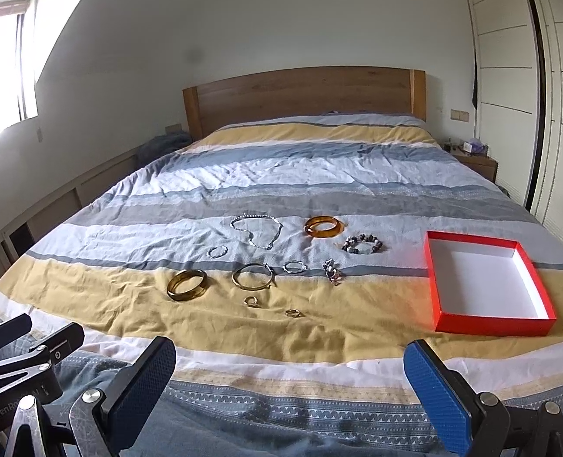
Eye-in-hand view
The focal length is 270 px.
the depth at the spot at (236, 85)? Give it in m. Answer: 1.847 m.
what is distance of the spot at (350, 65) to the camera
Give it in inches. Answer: 66.3 in.
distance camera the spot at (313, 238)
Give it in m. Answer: 0.532 m.
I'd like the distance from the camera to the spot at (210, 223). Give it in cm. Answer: 63.7 cm.
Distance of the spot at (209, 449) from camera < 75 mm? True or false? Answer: False.
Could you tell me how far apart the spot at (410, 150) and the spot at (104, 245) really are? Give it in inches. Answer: 53.5 in.
